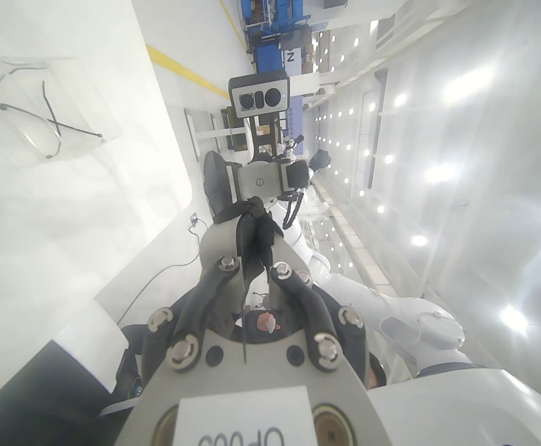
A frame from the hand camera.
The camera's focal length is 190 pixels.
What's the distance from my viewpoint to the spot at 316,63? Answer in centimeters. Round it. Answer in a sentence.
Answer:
The estimated depth of the spot at 316,63 from the camera is 546 cm.
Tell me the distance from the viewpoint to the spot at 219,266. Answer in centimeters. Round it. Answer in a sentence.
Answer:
Relative to the camera, the spot at 219,266 sits at a depth of 9 cm.
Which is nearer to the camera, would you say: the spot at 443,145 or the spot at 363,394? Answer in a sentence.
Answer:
Comparing how far the spot at 443,145 and the spot at 363,394 are from the camera, the nearer is the spot at 363,394.
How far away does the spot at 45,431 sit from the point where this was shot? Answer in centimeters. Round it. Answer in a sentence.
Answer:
In camera coordinates, the spot at 45,431 has a depth of 41 cm.
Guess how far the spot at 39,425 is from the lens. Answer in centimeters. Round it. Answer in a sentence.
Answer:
Looking through the camera, the spot at 39,425 is about 40 cm away.
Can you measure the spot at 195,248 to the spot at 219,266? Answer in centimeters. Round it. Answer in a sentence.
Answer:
From the spot at 195,248 to the spot at 219,266 it is 191 cm.
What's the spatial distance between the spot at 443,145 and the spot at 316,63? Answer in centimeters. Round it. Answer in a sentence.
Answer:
The segment joining the spot at 443,145 and the spot at 316,63 has a length of 407 cm.
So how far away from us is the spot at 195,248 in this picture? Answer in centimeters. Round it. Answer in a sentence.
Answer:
Relative to the camera, the spot at 195,248 sits at a depth of 188 cm.
